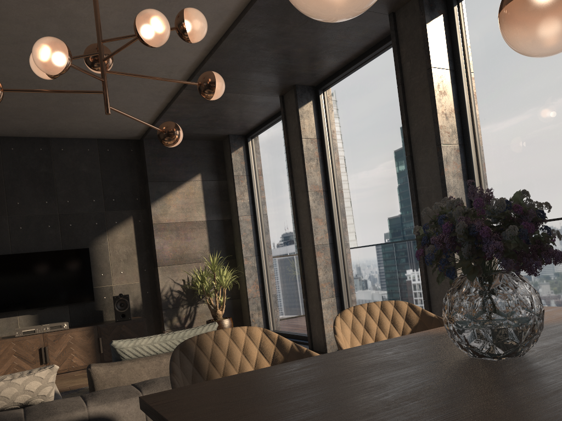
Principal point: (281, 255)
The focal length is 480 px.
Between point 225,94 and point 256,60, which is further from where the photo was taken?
point 225,94

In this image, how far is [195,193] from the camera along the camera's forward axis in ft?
23.3

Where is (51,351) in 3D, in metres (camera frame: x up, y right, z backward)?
(-1.14, -2.72, -5.74)

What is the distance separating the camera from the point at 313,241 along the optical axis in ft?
17.6

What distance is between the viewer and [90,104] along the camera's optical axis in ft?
17.8

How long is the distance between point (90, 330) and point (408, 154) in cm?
430

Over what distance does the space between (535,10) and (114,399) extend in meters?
1.90

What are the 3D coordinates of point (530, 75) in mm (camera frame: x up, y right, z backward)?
(1237, 1717, -3336)

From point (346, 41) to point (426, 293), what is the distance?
2.41 meters

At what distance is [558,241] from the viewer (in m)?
3.27

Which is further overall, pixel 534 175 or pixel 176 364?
pixel 534 175

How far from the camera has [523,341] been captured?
103 cm

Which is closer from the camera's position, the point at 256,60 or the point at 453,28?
the point at 453,28

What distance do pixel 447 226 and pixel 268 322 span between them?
615 cm

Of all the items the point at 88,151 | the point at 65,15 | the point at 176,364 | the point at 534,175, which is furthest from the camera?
the point at 88,151

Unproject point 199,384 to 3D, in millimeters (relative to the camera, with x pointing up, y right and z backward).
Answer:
(-314, -197, -1172)

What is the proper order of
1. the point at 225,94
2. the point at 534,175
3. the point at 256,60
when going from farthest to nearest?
the point at 225,94 > the point at 256,60 > the point at 534,175

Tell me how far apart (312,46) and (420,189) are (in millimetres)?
1713

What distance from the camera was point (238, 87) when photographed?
17.4 ft

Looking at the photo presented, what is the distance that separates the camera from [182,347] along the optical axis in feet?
5.15

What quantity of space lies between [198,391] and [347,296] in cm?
441

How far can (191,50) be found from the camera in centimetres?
439

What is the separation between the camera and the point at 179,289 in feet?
22.6
